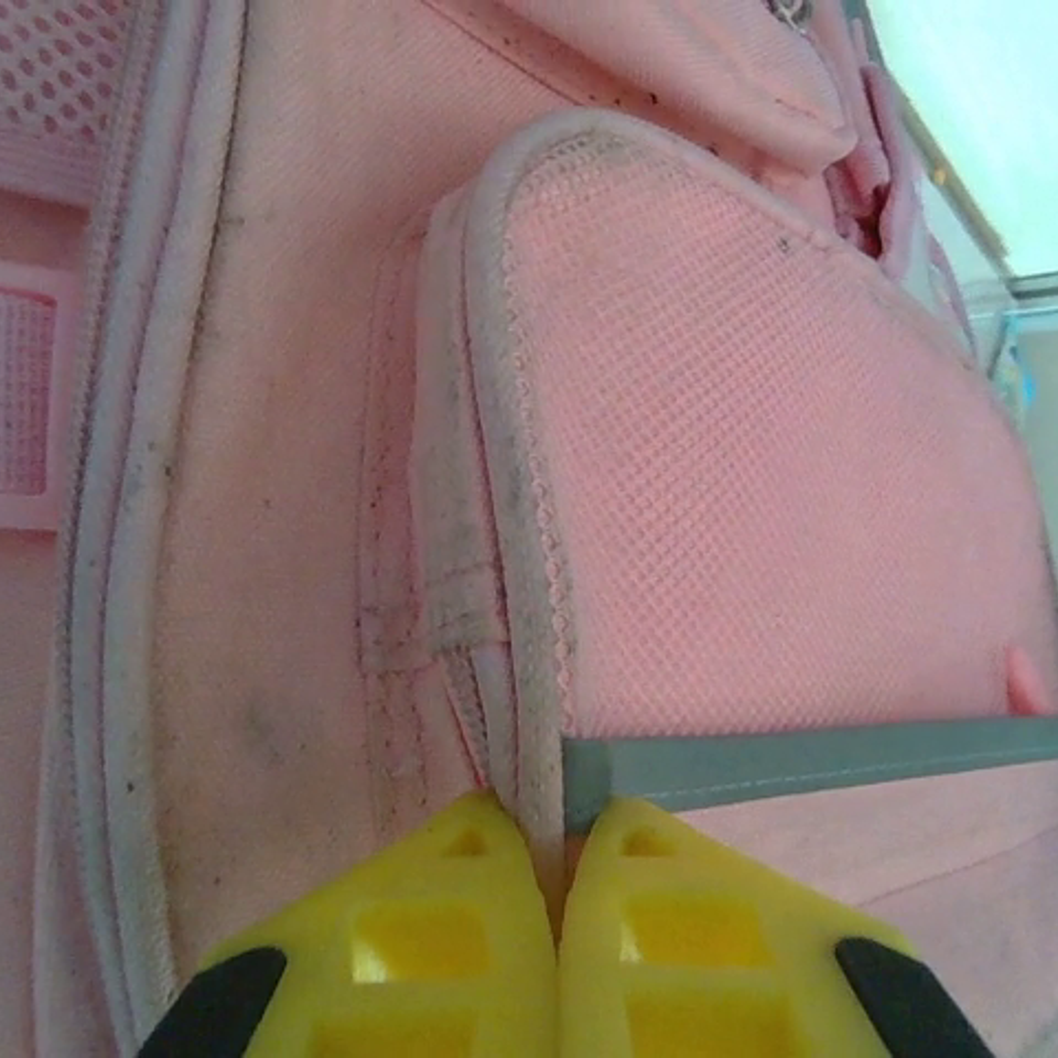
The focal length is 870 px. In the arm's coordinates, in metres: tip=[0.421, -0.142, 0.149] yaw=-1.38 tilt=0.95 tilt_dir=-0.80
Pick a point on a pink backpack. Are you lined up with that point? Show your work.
Pink backpack: at (245, 258)
Spot straight below the gripper: (336, 774)
Error right in the picture ≈ -0.011 m
Error up in the picture ≈ 0.071 m
Picture right, in the arm's axes = (cos(yaw), sin(yaw)) = (cos(-1.38), sin(-1.38)) = (0.190, -0.982)
Picture up, in the arm's axes = (-sin(yaw), cos(yaw)) = (0.982, 0.190)
Move = error right · picture right + error up · picture up = -0.011 · (0.190, -0.982) + 0.071 · (0.982, 0.190) = (0.068, 0.024) m
Target = tip + move = (0.421, -0.142) + (0.068, 0.024) = (0.489, -0.118) m
Length of the move = √(0.068² + 0.024²) = 0.072 m
Lined up (within 0.02 m)? 0.072 ≥ 0.02, so no
